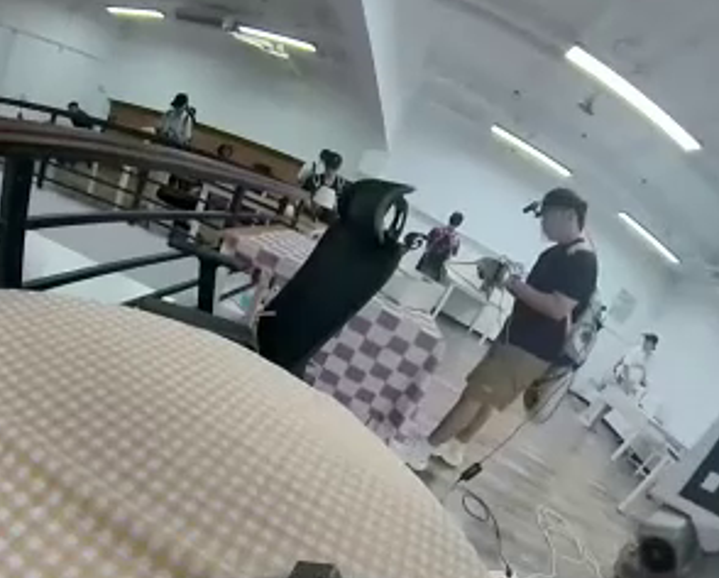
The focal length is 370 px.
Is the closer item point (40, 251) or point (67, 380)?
point (67, 380)

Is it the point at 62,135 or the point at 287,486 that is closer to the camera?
the point at 287,486

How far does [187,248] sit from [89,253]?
322.1 cm

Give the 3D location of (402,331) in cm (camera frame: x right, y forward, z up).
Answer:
(18.1, 155.4, -17.5)

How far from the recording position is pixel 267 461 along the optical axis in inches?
15.69

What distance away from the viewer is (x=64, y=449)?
0.269 meters

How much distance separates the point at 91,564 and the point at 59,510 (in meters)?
0.060

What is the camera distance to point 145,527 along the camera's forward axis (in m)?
0.236

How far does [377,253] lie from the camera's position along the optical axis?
0.974 meters

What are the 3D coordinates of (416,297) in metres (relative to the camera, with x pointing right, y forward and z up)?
(0.278, 1.811, -0.037)

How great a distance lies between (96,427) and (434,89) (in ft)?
24.195

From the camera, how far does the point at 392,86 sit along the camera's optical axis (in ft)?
15.110

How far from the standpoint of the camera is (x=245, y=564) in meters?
0.255

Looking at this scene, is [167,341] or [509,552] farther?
[509,552]

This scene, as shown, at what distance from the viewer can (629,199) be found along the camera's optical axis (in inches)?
237.49

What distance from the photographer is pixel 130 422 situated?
0.347 metres

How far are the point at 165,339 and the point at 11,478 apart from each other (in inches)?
13.33
